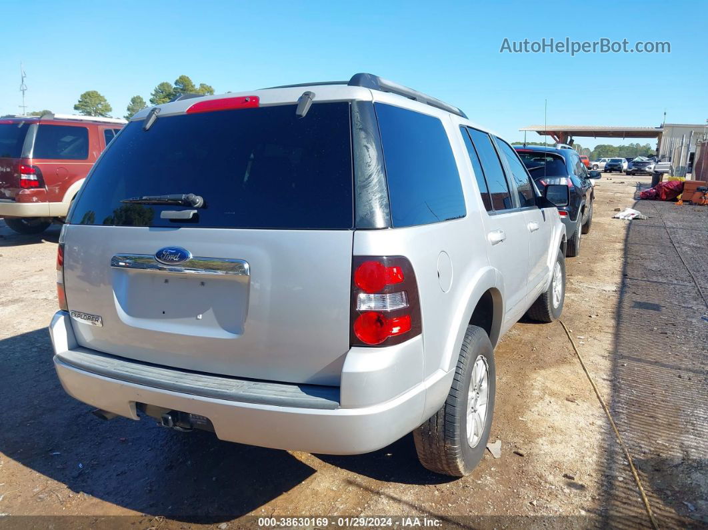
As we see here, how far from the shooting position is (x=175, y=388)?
2291 mm

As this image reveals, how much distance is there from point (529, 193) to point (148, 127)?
10.5 ft

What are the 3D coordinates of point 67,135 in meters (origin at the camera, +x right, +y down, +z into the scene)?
(-5.01, -2.27, 9.23)

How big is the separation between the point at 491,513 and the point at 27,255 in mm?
8813

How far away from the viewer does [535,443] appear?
3281 millimetres

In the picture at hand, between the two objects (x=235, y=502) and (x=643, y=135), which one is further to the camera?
(x=643, y=135)

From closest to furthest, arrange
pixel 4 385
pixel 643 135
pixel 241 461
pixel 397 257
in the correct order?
pixel 397 257 < pixel 241 461 < pixel 4 385 < pixel 643 135

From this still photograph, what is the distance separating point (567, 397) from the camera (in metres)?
3.88

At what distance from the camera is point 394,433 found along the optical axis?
7.23 ft

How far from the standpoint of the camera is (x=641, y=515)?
2.62 meters

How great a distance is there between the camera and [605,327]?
5492mm

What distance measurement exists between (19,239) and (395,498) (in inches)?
402

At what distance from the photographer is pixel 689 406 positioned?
3.71 m

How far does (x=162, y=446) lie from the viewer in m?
3.31

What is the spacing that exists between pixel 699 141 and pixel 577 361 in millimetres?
30401

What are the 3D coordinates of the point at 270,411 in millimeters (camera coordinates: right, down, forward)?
(-335, 588, 2117)

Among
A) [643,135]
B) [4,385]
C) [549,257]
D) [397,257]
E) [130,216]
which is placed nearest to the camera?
[397,257]

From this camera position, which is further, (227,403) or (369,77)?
(369,77)

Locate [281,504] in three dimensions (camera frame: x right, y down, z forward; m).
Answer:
(-0.38, 1.23, 2.73)

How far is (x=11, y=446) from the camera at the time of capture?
10.8 feet

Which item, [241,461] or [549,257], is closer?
[241,461]

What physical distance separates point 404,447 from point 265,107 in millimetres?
2157

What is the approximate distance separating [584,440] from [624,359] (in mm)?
1621
